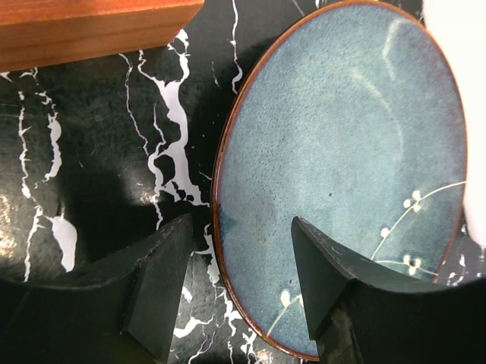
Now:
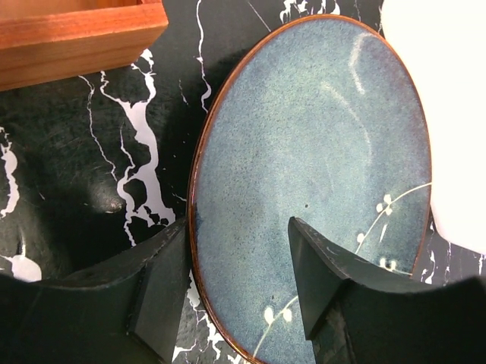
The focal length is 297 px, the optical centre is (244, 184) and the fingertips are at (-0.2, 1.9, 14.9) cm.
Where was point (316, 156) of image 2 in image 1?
[343, 145]
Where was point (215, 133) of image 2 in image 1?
[243, 113]
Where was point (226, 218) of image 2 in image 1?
[249, 198]
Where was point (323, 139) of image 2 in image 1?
[352, 129]
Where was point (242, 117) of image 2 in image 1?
[271, 100]
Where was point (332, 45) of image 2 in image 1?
[367, 32]
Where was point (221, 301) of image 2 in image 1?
[239, 278]
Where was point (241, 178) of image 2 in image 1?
[267, 161]
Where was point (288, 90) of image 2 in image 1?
[319, 76]
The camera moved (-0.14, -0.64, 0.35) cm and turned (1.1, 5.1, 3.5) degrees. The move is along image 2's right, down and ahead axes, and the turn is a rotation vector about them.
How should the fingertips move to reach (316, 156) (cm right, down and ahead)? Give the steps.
Match in image 1: (343, 145)
Lens distortion: small
With the camera's turn undone = (343, 145) rotated by (-1.1, -5.1, -3.5) degrees = (312, 147)
Parallax in y = 147 - 156 = -9 px, too small to triangulate
Depth by eye ~ 18.8 cm
Right of the camera = (x - centre x) * depth / focal length = (316 - 244) * 18.8 / 297 = 4.6 cm
Down from the camera = (y - centre y) * depth / focal length = (156 - 184) * 18.8 / 297 = -1.8 cm
From the fingertips = (right, down, depth) - fingertips = (4.6, -1.8, 18.8) - (-0.2, 1.9, 14.9) = (4.8, -3.7, 3.9) cm
Between the fingers? no
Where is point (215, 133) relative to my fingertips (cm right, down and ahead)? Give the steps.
Match in image 1: (243, 113)
Lens distortion: small
With the camera's turn undone = (243, 113) rotated by (-1.1, -5.1, -3.5) degrees = (212, 120)
Parallax in y = 120 - 133 = -13 px
Pixels from centre = 120 - 184 = -64 px
Depth = (focal length * move down - pixels from centre * move ahead) / parallax = (297 * (-0.64) - (-64) * 0.35) / (-13) = (-190.08 - (-22.4)) / (-13) = -167.68 / (-13) = 12.9 cm
Right of the camera = (x - centre x) * depth / focal length = (215 - 244) * 12.9 / 297 = -1.3 cm
Down from the camera = (y - centre y) * depth / focal length = (133 - 184) * 12.9 / 297 = -2.2 cm
From the fingertips = (right, down, depth) - fingertips = (-1.3, -2.2, 12.9) - (-0.2, 1.9, 14.9) = (-1.1, -4.1, -2.0) cm
Between the fingers? no
